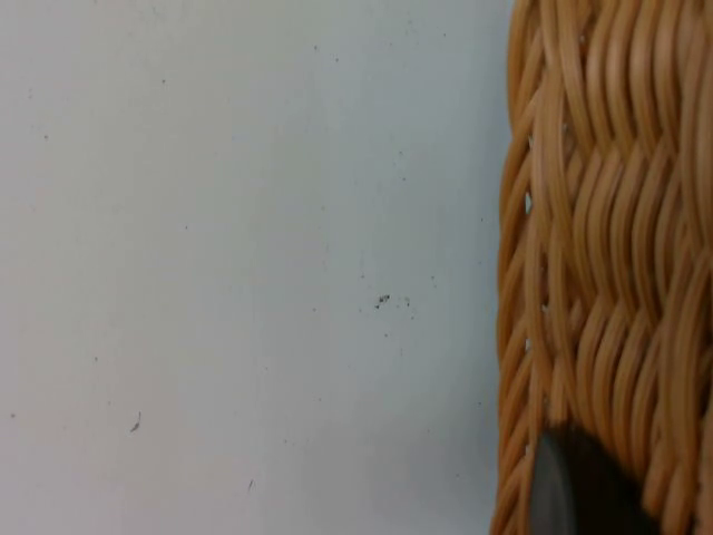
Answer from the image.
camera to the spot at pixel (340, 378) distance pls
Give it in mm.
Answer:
about 253 millimeters
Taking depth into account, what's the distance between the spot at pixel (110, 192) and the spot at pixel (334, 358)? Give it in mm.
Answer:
about 99 millimeters
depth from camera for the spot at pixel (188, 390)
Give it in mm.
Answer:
about 215 millimeters
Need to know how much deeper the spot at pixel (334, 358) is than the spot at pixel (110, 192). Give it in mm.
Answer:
about 57 millimeters
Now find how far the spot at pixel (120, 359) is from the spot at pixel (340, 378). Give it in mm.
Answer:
about 83 millimeters
